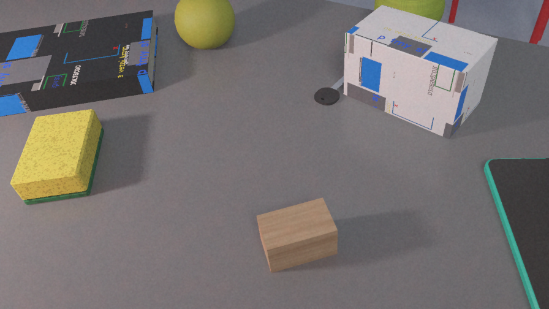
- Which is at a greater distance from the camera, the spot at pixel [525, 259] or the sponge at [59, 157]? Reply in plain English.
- I'd go with the sponge at [59, 157].
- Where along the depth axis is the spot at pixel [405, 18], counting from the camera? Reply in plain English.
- The camera is 17.1 inches from the spot at pixel [405, 18].
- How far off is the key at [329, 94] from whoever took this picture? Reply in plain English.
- Close to 18.8 inches.
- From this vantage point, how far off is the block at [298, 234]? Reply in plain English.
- Close to 12.8 inches.
